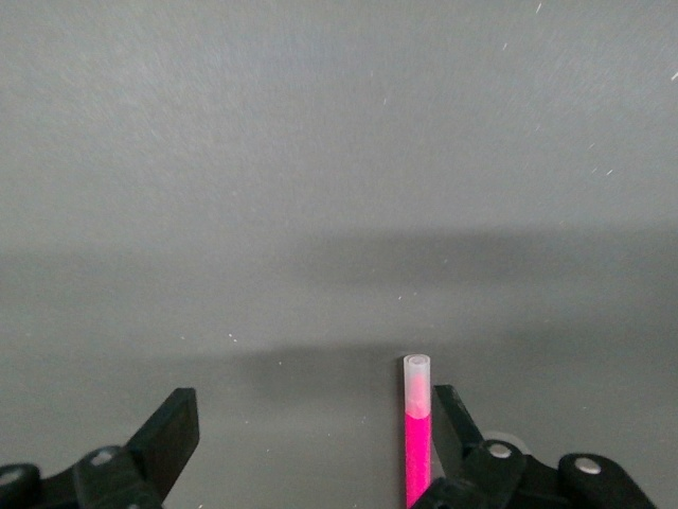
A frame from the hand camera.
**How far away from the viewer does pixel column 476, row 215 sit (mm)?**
228 millimeters

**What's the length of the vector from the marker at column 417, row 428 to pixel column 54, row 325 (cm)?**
21.8 centimeters

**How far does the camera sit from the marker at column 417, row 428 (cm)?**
24.1 centimeters

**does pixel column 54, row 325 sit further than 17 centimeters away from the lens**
yes

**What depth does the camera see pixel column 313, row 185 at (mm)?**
221 millimeters

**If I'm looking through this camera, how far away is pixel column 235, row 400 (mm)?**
246 millimeters

